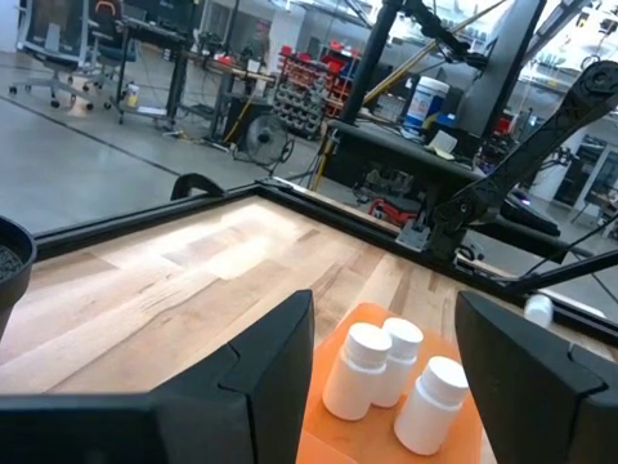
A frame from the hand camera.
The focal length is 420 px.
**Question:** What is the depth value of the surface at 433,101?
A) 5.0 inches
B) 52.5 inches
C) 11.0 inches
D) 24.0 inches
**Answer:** B)

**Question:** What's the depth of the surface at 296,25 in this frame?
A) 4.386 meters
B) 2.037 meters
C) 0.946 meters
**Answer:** A)

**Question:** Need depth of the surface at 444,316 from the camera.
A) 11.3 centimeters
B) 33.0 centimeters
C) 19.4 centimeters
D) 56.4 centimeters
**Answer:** D)

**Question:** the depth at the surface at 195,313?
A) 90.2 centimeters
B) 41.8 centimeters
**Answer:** B)

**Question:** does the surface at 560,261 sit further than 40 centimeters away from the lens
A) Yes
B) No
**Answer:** A)

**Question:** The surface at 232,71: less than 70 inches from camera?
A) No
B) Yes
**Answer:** A)

